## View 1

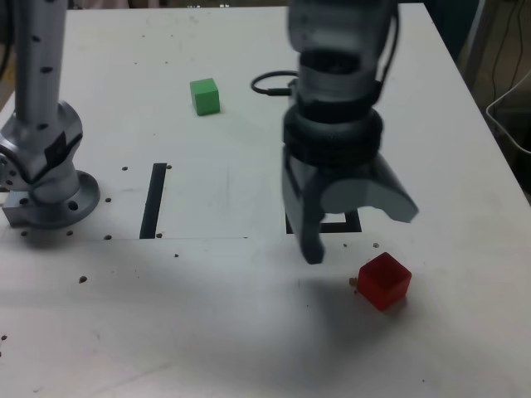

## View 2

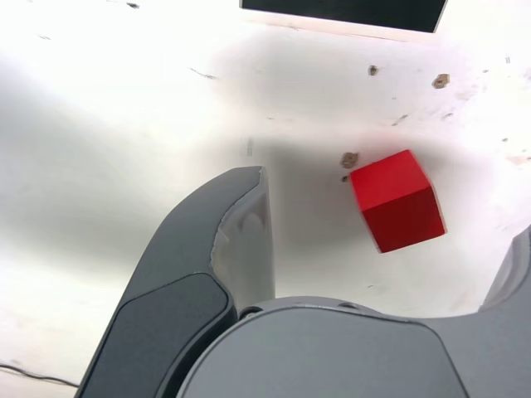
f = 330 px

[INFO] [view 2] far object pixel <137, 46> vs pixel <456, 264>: pixel <456, 264>
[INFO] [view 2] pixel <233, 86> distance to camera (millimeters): 181
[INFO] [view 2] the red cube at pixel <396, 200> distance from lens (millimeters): 179
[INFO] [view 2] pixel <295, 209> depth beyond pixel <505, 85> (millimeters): 57
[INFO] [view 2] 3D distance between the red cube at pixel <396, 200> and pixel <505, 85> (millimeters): 87
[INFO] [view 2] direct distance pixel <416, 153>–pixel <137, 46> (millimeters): 174
